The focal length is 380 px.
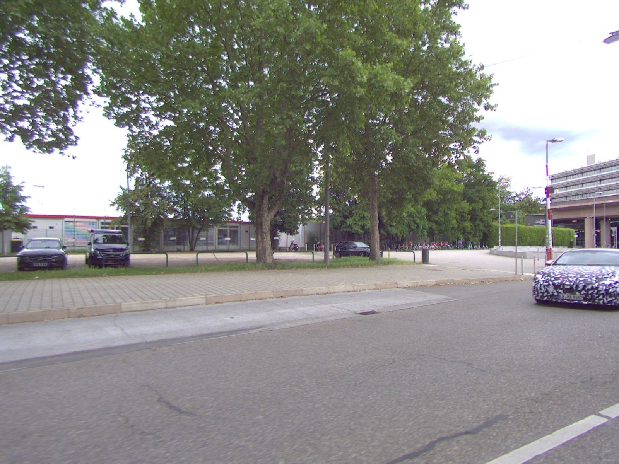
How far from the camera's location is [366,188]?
28080 mm

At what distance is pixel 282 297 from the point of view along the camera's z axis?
33.3 ft

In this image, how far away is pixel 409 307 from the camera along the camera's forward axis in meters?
9.03

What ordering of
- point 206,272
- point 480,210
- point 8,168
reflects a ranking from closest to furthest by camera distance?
1. point 206,272
2. point 8,168
3. point 480,210

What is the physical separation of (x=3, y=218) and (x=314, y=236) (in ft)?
105

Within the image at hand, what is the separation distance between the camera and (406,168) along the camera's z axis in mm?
24233

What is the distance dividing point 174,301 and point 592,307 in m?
9.73

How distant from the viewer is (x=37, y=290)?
9162 millimetres

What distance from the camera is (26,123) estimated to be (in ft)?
48.8

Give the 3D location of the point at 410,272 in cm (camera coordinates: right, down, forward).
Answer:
(421, 162, 1596)

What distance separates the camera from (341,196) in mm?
46931

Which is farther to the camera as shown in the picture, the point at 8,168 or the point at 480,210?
the point at 480,210

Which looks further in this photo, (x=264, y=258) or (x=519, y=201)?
(x=519, y=201)

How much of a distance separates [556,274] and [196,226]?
33.6 meters

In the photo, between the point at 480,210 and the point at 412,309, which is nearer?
the point at 412,309

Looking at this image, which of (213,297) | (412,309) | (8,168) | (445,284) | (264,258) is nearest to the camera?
(412,309)

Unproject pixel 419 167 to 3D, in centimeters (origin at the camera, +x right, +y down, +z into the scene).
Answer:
(637, -361, 2235)

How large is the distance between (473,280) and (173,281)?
1122 cm

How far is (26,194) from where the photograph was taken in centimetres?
3108

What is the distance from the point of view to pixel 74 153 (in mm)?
17107

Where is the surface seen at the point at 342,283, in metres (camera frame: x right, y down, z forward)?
(1.04, 1.59, 12.32)

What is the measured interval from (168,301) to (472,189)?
192 ft

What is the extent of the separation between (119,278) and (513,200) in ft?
257
